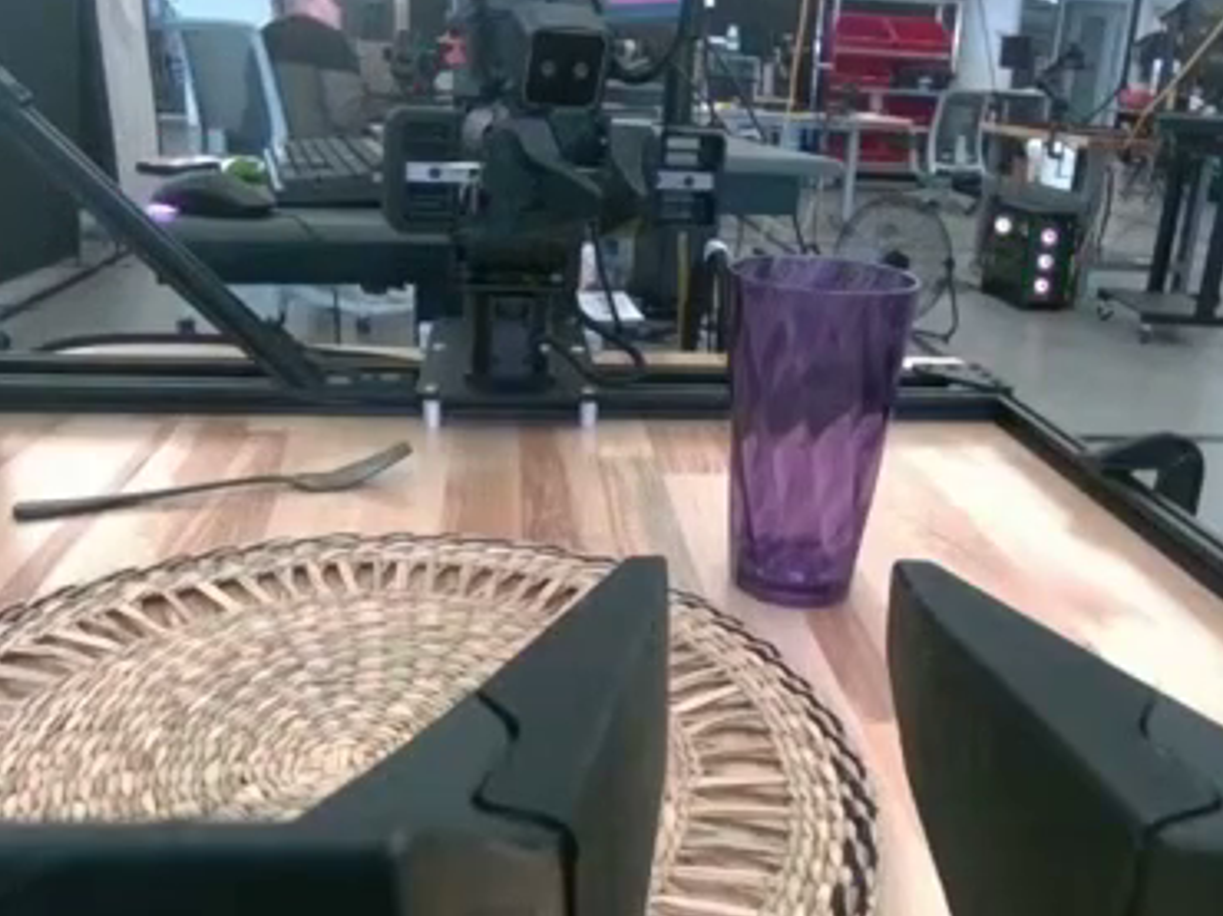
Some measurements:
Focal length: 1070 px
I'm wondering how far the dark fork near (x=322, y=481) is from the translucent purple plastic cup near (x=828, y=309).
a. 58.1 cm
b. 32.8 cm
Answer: b
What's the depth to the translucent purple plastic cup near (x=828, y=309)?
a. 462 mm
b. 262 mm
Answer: a
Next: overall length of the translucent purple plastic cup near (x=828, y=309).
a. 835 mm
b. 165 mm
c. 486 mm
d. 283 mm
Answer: b
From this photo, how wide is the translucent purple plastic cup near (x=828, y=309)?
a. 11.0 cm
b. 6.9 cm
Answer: b
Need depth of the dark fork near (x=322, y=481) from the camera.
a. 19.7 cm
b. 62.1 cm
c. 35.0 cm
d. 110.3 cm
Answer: b
